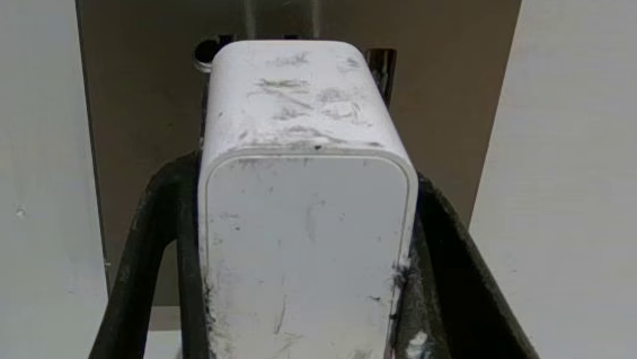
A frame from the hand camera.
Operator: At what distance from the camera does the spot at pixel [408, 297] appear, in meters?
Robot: 0.115 meters
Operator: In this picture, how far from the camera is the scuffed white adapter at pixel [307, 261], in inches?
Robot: 4.4 inches
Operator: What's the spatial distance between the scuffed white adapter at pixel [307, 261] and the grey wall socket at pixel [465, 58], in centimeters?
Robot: 6.7 centimeters
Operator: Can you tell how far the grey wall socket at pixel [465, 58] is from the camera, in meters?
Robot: 0.158 meters
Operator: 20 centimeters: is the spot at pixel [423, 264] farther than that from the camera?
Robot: No
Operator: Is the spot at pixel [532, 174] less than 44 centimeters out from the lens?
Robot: Yes
